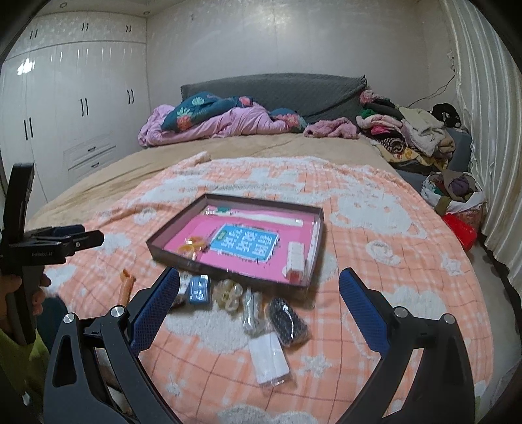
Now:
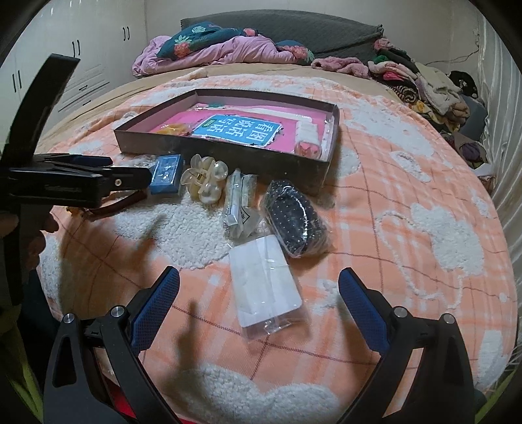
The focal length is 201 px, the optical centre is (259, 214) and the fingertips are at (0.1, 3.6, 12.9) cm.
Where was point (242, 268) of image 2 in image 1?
[257, 353]
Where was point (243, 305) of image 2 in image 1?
[258, 372]
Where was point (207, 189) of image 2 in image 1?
[229, 303]
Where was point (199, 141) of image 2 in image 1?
[221, 269]
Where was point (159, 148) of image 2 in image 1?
[189, 266]
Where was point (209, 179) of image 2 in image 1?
[231, 298]
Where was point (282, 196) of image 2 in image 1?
[278, 310]
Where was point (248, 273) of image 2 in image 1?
[260, 356]
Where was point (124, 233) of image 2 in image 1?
[175, 331]
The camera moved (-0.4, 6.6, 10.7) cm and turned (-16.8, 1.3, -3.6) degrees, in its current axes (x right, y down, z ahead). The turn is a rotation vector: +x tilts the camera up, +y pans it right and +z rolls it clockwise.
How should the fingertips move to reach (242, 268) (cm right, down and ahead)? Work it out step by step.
Same point in image 1: (257, 353)
Lens distortion: too large to triangulate
Depth by eye: about 13.5 cm
Right of the camera = (x - centre x) * depth / focal length = (242 - 259) * 13.5 / 201 = -1.1 cm
Down from the camera = (y - centre y) * depth / focal length = (268 - 214) * 13.5 / 201 = 3.6 cm
From the fingertips = (right, down, depth) - fingertips = (-1.1, 3.6, 13.5) - (0.1, 3.6, 12.9) = (-1.2, 0.0, 0.6) cm
Between the fingers? maybe
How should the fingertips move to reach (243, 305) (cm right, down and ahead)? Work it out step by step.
Same point in image 1: (258, 372)
Lens distortion: too large to triangulate
Depth by eye: about 11.3 cm
Right of the camera: about -1.0 cm
Down from the camera: about 5.6 cm
From the fingertips = (right, down, depth) - fingertips = (-1.0, 5.6, 11.3) - (0.1, 3.6, 12.9) = (-1.1, 2.0, -1.6) cm
Between the fingers? maybe
